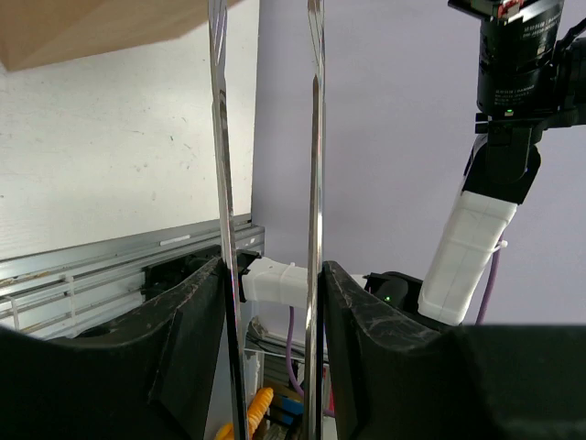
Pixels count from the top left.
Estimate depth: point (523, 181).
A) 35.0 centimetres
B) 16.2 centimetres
A) 35.0 centimetres
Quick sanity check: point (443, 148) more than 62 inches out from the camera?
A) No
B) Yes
A) No
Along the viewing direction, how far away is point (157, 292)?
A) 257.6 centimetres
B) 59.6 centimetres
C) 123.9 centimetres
B) 59.6 centimetres
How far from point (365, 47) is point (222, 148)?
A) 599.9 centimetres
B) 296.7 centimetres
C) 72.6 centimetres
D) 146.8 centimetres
C) 72.6 centimetres
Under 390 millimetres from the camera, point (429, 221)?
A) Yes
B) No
B) No
